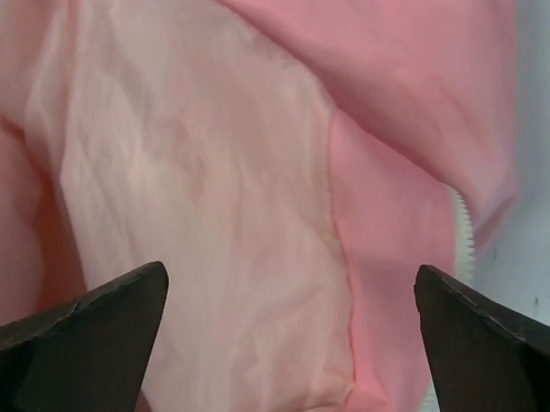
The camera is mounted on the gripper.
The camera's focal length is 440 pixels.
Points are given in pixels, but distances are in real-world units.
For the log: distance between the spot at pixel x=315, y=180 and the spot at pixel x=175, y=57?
About 10.7 cm
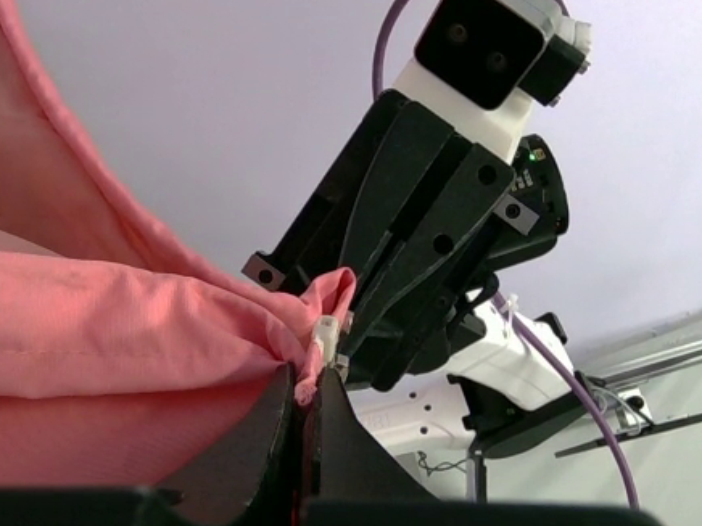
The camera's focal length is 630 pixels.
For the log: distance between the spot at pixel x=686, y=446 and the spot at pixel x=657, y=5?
About 81.4 cm
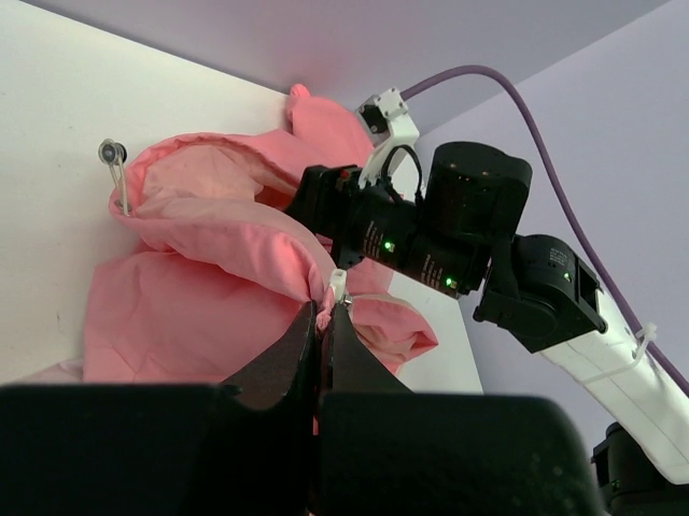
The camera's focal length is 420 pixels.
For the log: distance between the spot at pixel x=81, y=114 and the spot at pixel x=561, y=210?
About 77.8 cm
